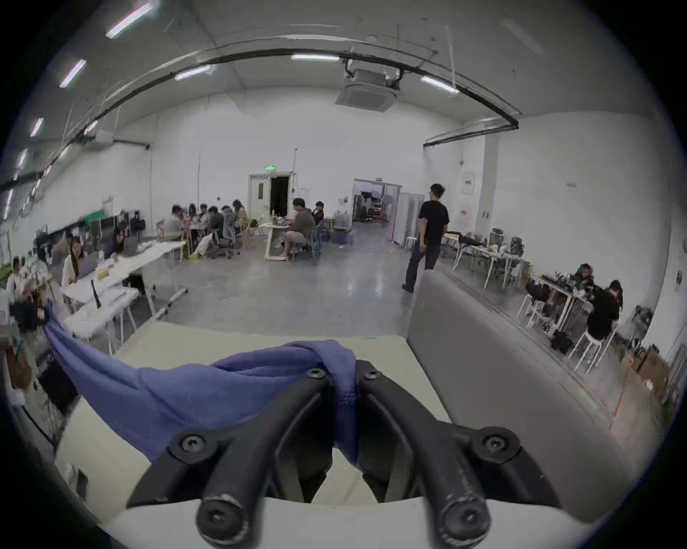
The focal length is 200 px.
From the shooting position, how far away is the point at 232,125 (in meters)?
4.934

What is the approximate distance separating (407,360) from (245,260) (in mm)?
3985

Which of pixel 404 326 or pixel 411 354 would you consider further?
pixel 404 326

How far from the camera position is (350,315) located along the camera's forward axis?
2525 mm

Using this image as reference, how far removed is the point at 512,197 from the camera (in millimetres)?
4719

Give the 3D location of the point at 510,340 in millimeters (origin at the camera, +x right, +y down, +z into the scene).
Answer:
(546, 216, 494)

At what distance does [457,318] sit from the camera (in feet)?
2.574

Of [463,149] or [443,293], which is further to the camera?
[463,149]

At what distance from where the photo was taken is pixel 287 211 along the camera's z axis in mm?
6283

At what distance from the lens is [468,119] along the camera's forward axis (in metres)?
5.047

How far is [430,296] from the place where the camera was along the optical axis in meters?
1.033

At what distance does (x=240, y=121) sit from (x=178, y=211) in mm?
3965

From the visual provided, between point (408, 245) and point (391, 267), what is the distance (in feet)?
6.677

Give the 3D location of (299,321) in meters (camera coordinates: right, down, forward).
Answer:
(-0.509, 0.546, 2.284)

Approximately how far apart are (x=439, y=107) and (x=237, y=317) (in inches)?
328.14

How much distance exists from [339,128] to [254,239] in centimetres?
451.3

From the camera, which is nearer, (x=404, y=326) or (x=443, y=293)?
(x=443, y=293)

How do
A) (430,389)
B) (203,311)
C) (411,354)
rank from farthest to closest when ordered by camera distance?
(203,311)
(411,354)
(430,389)

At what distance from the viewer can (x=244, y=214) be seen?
4876mm

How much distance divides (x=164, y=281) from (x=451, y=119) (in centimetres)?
980.1

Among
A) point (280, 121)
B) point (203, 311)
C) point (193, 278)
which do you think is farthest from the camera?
point (280, 121)

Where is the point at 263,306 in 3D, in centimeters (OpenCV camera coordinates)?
(-104.7, 40.9, 251.2)

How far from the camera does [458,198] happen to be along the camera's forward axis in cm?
665.8
